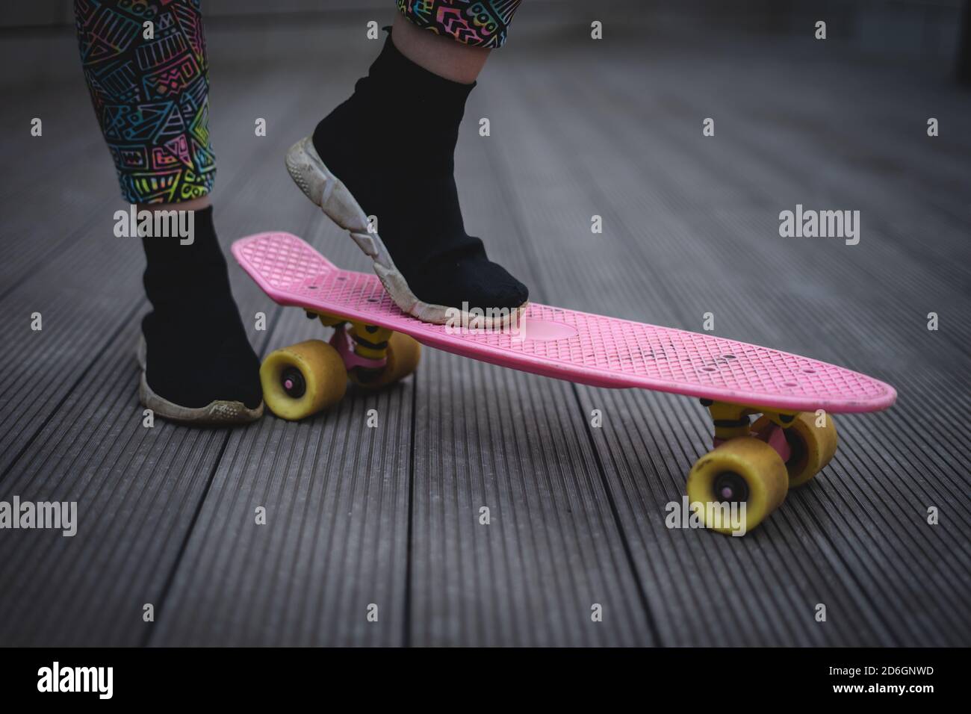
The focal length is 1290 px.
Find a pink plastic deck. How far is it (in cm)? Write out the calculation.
Position in the image: (572, 339)
Endpoints: (242, 267), (892, 402)
Size in pixels = √((892 - 242)² + (402 - 267)²) = 664 px
True size ≈ 51.4 cm
Distance from the camera = focal length · true size / size in pixels = 1290 · 51.4 / 664 = 99.9 cm
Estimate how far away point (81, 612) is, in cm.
82.5
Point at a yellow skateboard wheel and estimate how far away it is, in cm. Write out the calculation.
Position in the image: (737, 484)
Endpoints: (692, 508), (780, 458)
Size in pixels = √((780 - 692)² + (508 - 458)²) = 101 px
True size ≈ 7.2 cm
Distance from the camera = focal length · true size / size in pixels = 1290 · 7.2 / 101 = 92.0 cm
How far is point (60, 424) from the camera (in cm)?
103.4
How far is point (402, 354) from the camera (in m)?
1.132
